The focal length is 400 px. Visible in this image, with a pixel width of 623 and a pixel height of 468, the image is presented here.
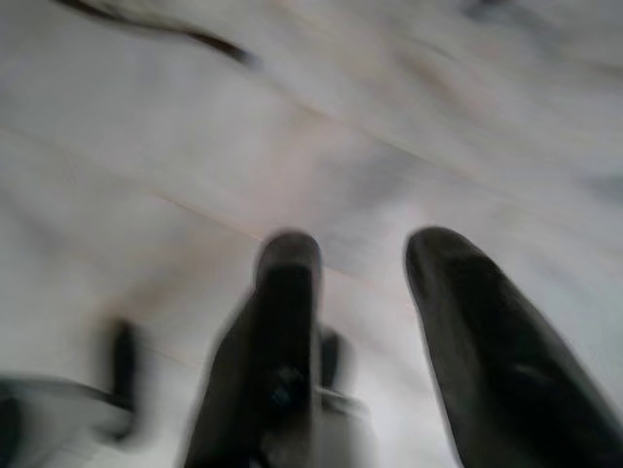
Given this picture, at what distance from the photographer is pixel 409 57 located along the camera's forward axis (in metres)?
0.753

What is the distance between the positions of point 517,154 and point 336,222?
0.380 m

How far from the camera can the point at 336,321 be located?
2.092ft

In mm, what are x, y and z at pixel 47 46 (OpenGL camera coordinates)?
(-541, 381, -795)

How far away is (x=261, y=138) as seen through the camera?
2.343ft

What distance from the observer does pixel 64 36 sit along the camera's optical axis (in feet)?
2.609

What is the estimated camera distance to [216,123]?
2.380ft

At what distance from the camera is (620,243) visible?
722 millimetres

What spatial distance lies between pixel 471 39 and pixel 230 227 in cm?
59.3

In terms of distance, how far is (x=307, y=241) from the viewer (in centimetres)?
11.1

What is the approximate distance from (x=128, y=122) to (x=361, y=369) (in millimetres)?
623

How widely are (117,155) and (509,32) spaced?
0.802 metres

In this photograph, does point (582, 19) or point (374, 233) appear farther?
point (582, 19)

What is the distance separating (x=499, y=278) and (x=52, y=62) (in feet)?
3.202

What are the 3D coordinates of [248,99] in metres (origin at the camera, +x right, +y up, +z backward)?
(-0.119, 0.247, -0.729)

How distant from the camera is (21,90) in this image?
2.571ft

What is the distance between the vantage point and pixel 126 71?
770 millimetres

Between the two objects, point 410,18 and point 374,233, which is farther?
point 410,18

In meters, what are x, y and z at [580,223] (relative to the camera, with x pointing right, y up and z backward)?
(0.500, 0.017, -0.728)

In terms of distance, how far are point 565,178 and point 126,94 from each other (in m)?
0.861
